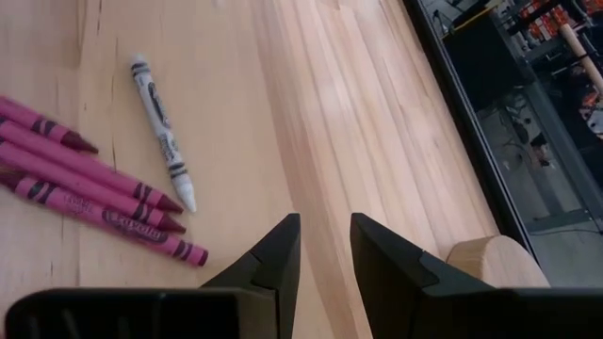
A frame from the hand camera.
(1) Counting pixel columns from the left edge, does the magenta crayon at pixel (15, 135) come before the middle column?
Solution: Yes.
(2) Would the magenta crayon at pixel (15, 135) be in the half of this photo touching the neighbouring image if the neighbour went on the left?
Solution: Yes.
